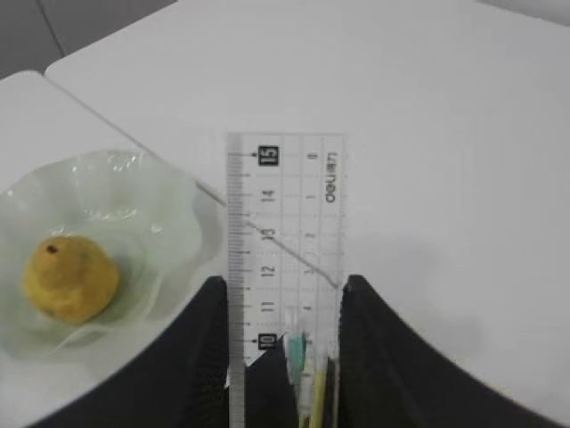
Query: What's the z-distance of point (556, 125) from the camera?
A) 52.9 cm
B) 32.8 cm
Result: A)
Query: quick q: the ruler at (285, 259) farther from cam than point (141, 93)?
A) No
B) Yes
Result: A)
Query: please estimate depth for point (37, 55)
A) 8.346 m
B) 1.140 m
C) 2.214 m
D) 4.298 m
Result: B)
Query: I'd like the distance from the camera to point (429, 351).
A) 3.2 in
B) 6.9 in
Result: A)
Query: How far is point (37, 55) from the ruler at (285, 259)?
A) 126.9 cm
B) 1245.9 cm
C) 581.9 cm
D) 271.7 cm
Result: A)
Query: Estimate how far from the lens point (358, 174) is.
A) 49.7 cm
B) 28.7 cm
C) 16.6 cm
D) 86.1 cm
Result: A)
